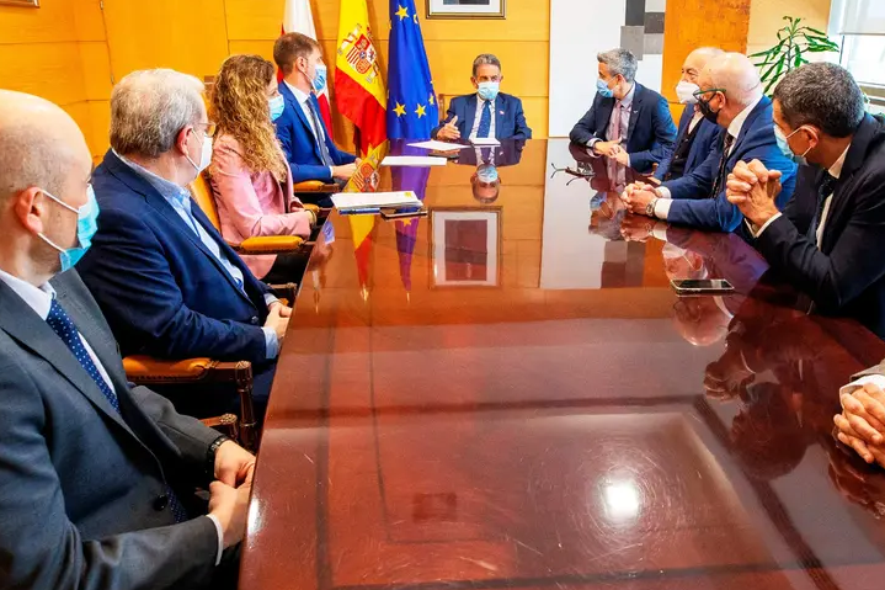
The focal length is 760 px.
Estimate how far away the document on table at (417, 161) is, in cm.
376.0
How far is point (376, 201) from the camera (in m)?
2.725
